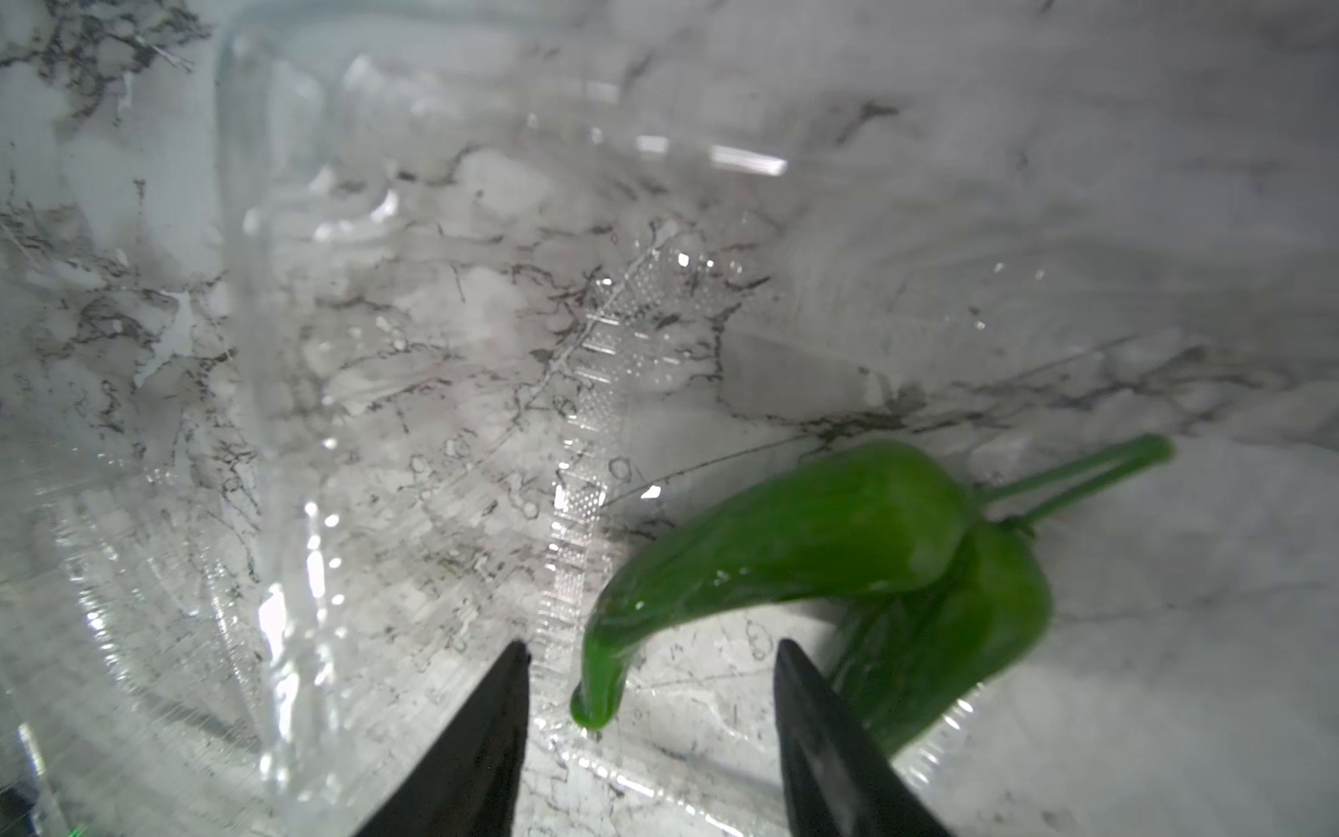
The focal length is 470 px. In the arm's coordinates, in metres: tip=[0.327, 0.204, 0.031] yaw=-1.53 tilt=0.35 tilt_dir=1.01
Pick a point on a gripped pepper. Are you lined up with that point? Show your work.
Gripped pepper: pixel (862, 524)
Where the gripper would land: (665, 643)
Gap right in the picture ≈ 0.036 m
Gap up in the picture ≈ 0.034 m
Picture right, in the arm's axes = (cos(yaw), sin(yaw)) = (cos(-1.53), sin(-1.53)) = (0.041, -0.999)
Picture up, in the arm's axes = (-sin(yaw), cos(yaw)) = (0.999, 0.041)
Move = gap right * picture right + gap up * picture up = 0.036 * (0.041, -0.999) + 0.034 * (0.999, 0.041) = (0.035, -0.035) m
New position = tip + move = (0.327, 0.204) + (0.035, -0.035) = (0.362, 0.169) m
Length of the move = sqrt(0.035^2 + (-0.035)^2) = 0.049 m
Lined up (within 0.02 m)? 0.049 >= 0.02, so no
